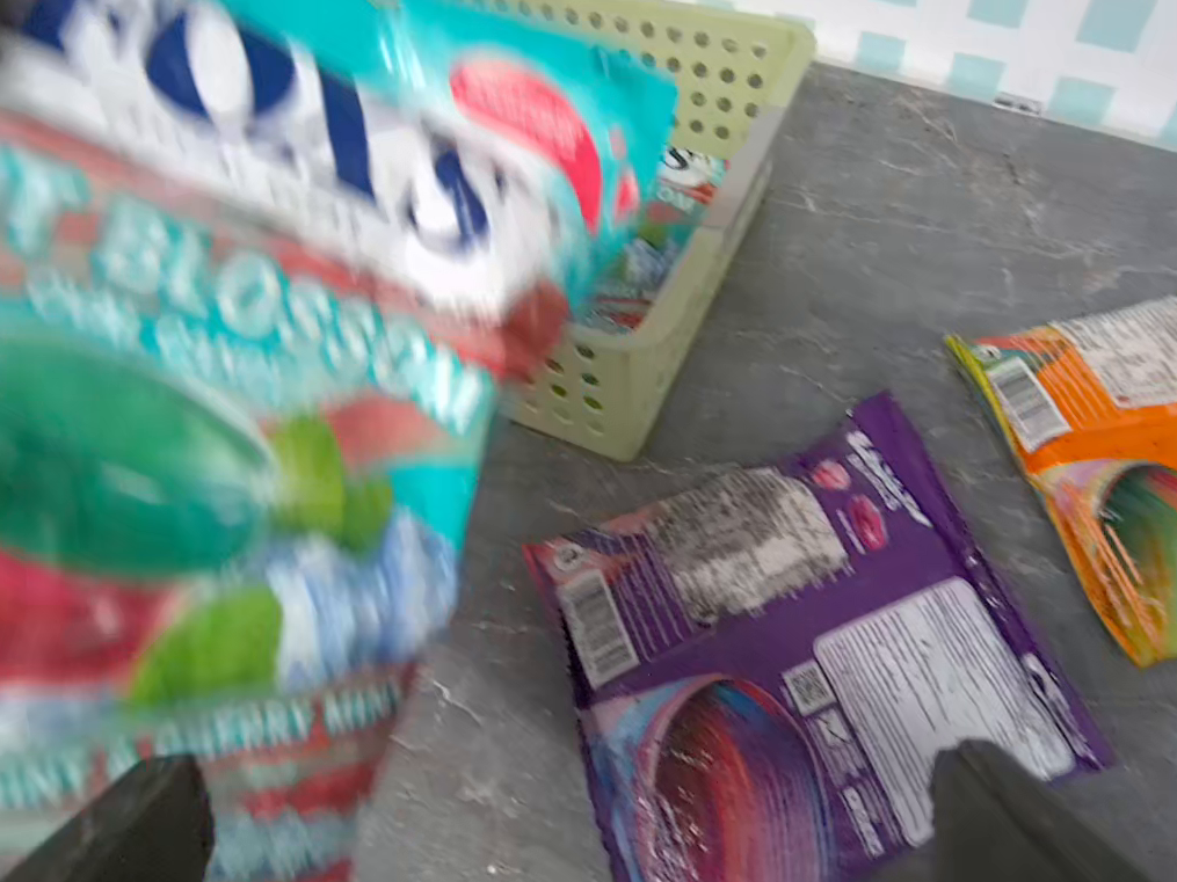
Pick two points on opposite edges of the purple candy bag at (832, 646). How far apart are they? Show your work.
Physical size ≈ 15.6 cm
Opposite edges: (589, 777), (988, 564)
Size in the image = sqrt((988 - 589)^2 + (777 - 564)^2) = 452 px
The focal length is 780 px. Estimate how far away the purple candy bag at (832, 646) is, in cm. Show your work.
Distance from the camera = focal length * physical size / size in the image = 780 * 15.6 / 452 = 26.9 cm
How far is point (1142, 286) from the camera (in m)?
0.37
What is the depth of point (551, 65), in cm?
13.9
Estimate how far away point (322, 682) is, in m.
0.12
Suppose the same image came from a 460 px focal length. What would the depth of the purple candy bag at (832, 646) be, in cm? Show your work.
Distance from the camera = focal length * physical size / size in the image = 460 * 15.6 / 452 = 15.9 cm
